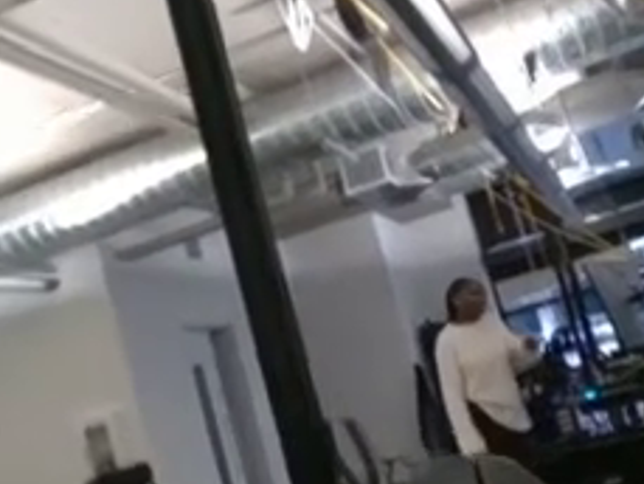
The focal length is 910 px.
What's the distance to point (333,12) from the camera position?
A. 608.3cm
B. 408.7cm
B.
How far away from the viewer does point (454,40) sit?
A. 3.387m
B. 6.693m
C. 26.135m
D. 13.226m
A.
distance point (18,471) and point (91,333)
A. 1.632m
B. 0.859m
B.
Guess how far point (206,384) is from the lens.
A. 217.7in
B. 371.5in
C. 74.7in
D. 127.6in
A.
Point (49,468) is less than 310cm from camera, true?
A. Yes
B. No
B.
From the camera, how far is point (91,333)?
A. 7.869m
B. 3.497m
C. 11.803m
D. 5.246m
D.
